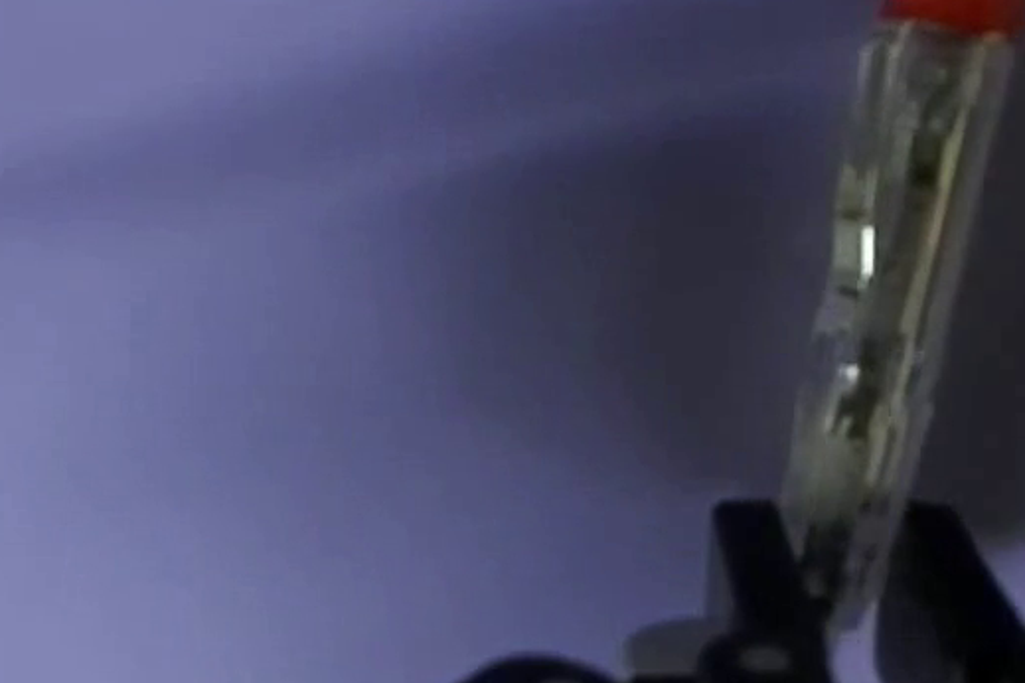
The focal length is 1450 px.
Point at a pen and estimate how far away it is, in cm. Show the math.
Location: (897, 253)
Opposite edges: (827, 272), (956, 303)
Size in the image = √((956 - 827)² + (303 - 272)²) = 133 px
Actual size ≈ 1.5 cm
Distance = focal length × actual size / size in the image = 1450 × 1.5 / 133 = 16.4 cm
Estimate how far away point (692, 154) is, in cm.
17.4
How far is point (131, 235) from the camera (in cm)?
17.7
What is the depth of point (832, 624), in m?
0.163
